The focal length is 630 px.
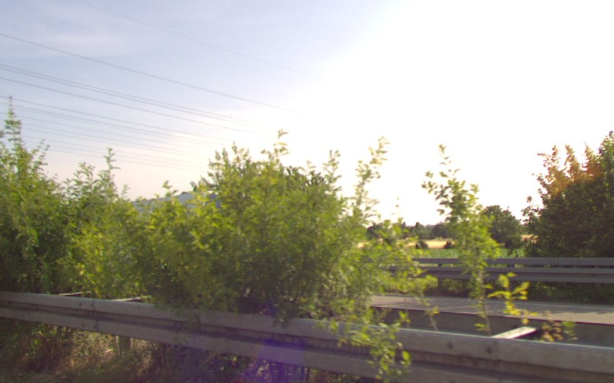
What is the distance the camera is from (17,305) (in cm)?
695

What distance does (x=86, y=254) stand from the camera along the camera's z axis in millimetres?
6083

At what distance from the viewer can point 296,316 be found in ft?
35.7

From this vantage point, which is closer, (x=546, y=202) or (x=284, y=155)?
(x=284, y=155)

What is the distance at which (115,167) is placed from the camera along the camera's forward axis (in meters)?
7.55

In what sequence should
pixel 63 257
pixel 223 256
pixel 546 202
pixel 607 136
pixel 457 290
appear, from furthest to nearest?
pixel 546 202, pixel 607 136, pixel 63 257, pixel 223 256, pixel 457 290

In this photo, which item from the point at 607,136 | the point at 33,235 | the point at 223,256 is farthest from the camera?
the point at 607,136

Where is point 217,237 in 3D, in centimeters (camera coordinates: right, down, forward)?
(-60, 31, 431)

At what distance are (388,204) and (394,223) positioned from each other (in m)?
0.11

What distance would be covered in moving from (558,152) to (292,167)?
43.3 feet

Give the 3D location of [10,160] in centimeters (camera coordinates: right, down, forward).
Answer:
(-326, -32, 717)

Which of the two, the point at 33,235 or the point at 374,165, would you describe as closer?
the point at 374,165

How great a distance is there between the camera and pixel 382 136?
13.1 feet

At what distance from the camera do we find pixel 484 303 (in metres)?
3.73

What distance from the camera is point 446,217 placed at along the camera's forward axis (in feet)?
13.6

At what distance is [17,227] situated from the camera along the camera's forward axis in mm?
6823

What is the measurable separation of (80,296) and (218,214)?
11.7 ft

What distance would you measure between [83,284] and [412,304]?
3.65 meters

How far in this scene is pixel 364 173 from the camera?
406 centimetres

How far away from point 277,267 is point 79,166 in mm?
4093

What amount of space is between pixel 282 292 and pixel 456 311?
1.13 m

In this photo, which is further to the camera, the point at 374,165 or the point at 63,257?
the point at 63,257

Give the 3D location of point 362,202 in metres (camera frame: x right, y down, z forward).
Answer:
(0.34, 0.06, 3.75)
